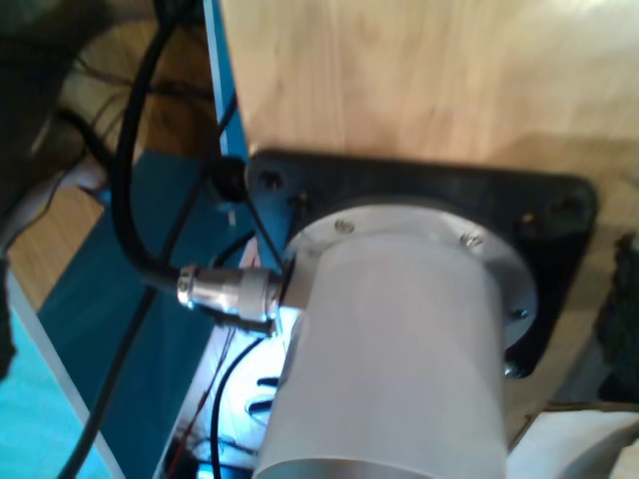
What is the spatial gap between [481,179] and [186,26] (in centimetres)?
107.7

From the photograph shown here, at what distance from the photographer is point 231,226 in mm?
1321

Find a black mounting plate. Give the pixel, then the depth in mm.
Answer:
(559, 210), 241 mm

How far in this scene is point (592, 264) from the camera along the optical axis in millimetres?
264

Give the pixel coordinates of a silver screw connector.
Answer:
[229, 294]

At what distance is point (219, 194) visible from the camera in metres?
0.273

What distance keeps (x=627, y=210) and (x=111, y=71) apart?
1.236 m

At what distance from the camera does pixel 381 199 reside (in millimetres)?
251

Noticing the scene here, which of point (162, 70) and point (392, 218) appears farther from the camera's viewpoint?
point (162, 70)

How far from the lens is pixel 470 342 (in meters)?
0.229

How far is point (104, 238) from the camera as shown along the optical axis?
49.51 inches

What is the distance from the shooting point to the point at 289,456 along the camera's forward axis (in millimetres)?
201

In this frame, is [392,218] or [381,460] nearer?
[381,460]

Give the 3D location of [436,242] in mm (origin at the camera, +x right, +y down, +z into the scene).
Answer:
(50, 0, 254)

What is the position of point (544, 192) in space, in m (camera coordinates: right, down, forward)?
(0.088, -0.020, 0.238)

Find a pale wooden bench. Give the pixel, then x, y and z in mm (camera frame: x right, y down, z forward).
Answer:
(419,79), at (37, -59, 221)

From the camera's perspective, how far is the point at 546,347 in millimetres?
307

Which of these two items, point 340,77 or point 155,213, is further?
point 155,213

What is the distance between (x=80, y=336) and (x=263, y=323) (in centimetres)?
91.6

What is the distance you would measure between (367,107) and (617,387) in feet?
0.679
